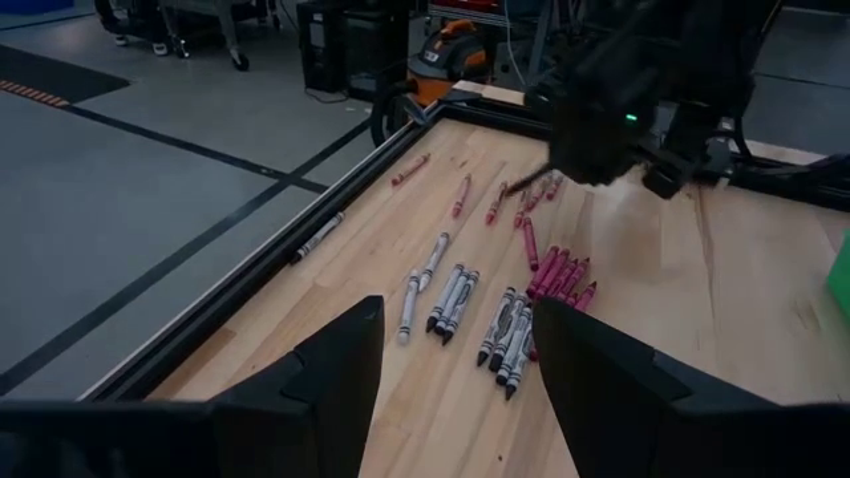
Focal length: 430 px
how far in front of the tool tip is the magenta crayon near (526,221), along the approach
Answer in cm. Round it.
Approximately 37 cm.
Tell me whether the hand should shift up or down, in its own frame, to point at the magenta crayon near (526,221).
Down.
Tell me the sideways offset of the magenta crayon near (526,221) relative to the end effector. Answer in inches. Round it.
4 in to the right.
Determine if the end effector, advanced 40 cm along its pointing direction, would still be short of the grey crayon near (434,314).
No.
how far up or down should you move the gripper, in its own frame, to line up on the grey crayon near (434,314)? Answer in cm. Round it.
13 cm down.
